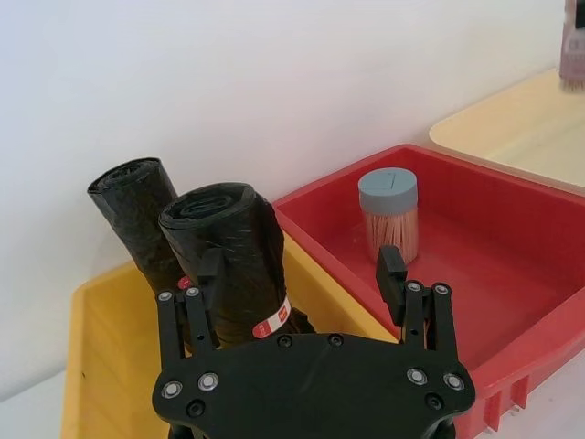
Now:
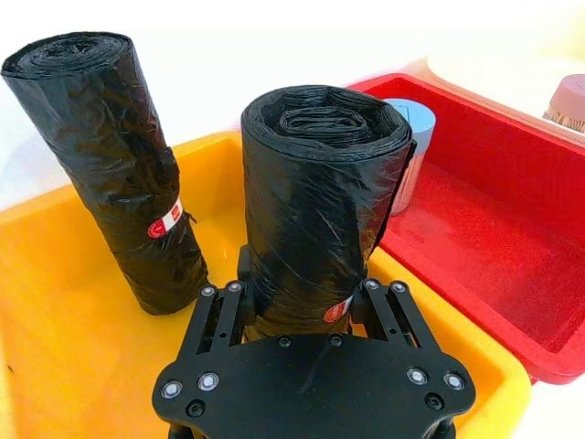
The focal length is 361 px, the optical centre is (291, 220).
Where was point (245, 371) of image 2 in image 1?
on the gripper
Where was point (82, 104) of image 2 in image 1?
[125, 204]
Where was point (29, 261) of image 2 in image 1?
[112, 313]
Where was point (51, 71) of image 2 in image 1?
[111, 187]
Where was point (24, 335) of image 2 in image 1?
[100, 360]
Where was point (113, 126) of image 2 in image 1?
[144, 214]
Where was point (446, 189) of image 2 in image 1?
[455, 238]
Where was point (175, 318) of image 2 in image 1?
hidden
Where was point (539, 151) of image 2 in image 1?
[522, 194]
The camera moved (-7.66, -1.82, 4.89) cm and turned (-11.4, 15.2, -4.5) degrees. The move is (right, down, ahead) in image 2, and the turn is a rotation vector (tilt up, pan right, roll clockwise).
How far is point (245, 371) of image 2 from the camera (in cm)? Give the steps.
Match in image 1: it moves with the camera, so can't triangulate
Depth by eye ≈ 10.5 cm
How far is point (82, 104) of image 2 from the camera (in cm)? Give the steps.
Match in image 1: (125, 204)
Lens distortion: small
Without the rotation = (125, 204) rotated by (11.4, -15.2, 4.5) degrees = (-15, 99)
Parallax in x = -15 - 82 = -97 px
Pixels from centre = -15 - 291 = -306 px
Depth = (focal length * move right - pixels from centre * move ahead) / parallax = (361 * (-7.66) - (-306) * 4.89) / (-97) = (-2765.26 - (-1496.34)) / (-97) = -1268.92 / (-97) = 13.1 cm
